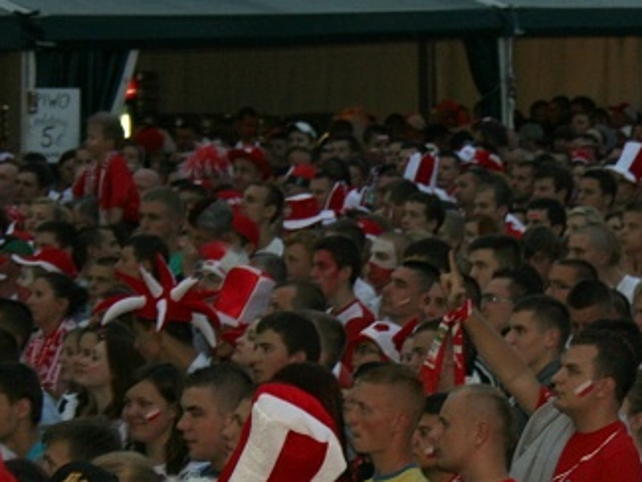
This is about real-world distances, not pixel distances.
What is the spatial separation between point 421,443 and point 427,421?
306 mm

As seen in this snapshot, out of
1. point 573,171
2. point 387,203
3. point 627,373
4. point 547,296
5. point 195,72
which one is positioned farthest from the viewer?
point 195,72

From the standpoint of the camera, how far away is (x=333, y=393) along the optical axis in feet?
25.9

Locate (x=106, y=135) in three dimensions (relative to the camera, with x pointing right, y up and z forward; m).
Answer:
(-1.71, 0.83, 18.85)

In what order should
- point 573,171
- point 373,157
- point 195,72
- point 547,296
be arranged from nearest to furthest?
point 547,296
point 573,171
point 373,157
point 195,72

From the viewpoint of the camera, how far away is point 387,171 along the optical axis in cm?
2094

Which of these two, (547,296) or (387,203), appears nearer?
(547,296)

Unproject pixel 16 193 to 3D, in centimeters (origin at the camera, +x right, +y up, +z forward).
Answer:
(-242, 37, 1885)

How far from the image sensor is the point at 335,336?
31.4ft

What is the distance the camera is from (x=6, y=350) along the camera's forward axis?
1057 cm

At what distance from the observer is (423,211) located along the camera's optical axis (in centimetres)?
1411

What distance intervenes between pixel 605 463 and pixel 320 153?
46.1ft

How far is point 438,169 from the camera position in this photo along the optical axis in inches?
760

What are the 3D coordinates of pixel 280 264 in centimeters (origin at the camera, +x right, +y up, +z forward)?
(-20, -12, 1169)

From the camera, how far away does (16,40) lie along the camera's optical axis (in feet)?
72.8

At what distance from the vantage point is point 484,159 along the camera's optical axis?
1968cm

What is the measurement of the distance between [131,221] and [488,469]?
1063 centimetres

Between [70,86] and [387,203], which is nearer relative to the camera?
[387,203]

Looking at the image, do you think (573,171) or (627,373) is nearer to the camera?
(627,373)

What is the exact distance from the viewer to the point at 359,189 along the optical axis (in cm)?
1861

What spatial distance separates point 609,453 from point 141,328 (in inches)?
147

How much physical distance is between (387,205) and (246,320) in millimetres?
5115

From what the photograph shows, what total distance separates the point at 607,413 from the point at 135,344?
325 centimetres
